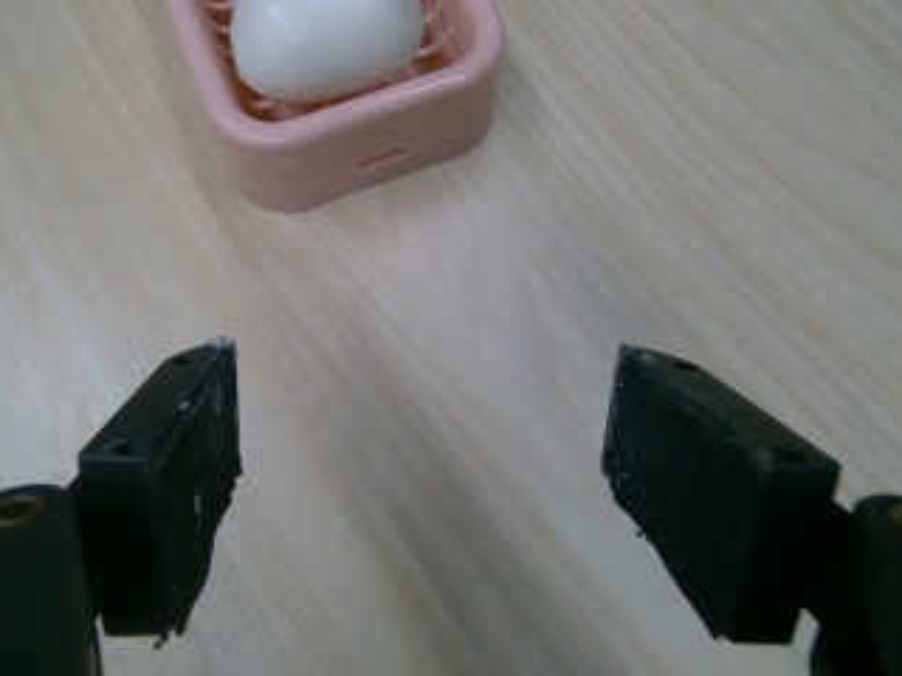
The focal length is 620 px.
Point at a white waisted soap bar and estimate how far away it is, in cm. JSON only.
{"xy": [319, 49], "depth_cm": 15.2}
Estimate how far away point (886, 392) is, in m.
0.168
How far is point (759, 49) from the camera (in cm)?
19.9
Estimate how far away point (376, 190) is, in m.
0.189
